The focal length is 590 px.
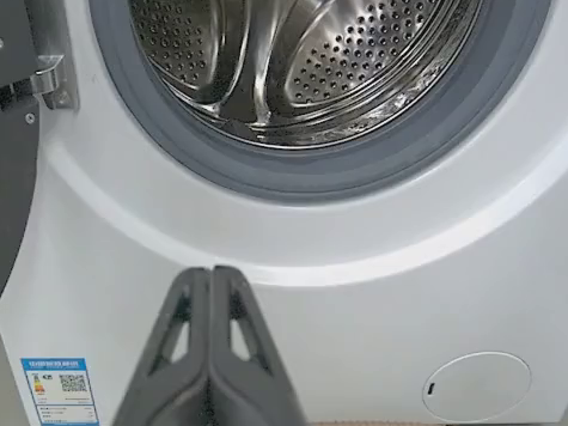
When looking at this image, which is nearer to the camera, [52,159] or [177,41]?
[52,159]

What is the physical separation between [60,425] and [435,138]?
49.7cm

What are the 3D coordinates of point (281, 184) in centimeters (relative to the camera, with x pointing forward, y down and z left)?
(51.3, -2.4, 0.3)

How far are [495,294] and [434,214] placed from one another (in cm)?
10.4

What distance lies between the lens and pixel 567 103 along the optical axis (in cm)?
49.1

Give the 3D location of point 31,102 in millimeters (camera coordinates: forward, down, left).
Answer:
(402, -78, 178)

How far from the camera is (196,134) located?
19.23 inches

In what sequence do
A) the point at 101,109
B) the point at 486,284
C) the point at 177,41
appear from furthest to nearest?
the point at 177,41 → the point at 486,284 → the point at 101,109

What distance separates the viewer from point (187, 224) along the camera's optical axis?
20.54 inches

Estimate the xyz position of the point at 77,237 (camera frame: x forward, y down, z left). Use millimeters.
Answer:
(498, 22, 182)

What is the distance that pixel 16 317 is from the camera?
1.767ft

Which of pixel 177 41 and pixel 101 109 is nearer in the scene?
pixel 101 109

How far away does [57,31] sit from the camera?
0.425m

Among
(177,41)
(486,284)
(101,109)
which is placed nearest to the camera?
(101,109)

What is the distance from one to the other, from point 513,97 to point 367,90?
0.294 metres

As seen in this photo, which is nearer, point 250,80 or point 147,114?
point 147,114

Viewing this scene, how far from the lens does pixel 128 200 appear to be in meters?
0.505

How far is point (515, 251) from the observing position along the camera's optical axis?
54.0cm

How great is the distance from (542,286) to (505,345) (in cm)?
7.6

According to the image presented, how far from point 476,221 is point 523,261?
6.1cm

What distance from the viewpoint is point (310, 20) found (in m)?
0.796

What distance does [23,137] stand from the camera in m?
0.402

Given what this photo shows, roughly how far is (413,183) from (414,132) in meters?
0.045
